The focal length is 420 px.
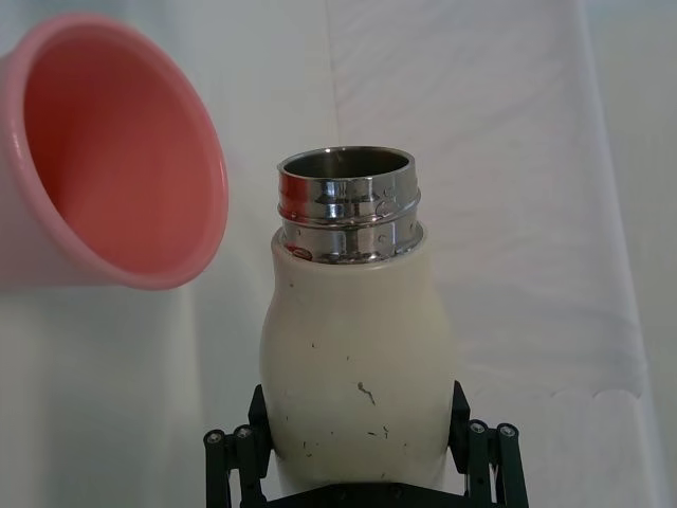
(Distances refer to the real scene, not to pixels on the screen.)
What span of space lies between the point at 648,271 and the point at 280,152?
0.434 meters

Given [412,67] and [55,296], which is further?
[412,67]

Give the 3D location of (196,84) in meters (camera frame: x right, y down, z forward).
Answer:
(-0.094, -0.114, 0.267)

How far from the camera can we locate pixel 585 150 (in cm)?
43.7

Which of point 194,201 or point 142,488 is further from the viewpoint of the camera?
point 142,488

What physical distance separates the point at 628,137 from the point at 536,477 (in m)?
0.407

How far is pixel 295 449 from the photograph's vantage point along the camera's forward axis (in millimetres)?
139

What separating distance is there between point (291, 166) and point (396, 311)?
55 mm

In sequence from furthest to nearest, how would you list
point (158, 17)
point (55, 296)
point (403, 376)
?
point (158, 17), point (55, 296), point (403, 376)

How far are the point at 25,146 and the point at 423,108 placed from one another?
1.561 ft

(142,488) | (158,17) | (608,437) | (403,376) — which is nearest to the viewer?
(403,376)

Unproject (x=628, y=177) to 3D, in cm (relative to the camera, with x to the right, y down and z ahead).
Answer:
(34.2, -10.0, 49.2)

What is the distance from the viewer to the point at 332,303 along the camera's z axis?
11.8 cm

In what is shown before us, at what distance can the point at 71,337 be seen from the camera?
0.165 m

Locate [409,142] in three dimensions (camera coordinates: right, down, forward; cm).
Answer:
(8.2, -14.2, 50.1)

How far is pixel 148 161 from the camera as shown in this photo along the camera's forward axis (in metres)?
0.134

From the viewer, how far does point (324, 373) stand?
0.406 feet

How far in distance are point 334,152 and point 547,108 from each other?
40.5 centimetres

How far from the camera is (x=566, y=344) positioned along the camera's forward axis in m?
0.431

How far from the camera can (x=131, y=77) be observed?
11.7 centimetres

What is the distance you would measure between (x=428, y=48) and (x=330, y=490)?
1.647ft

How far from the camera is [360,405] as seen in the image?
0.124m
